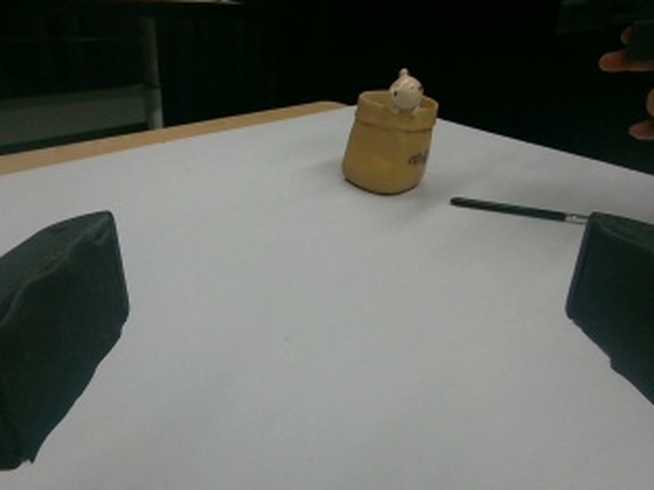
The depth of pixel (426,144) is 41.6 centimeters.
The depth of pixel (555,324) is 27.6 centimeters.
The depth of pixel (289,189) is 40.6 centimeters.
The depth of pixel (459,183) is 46.8 centimeters.
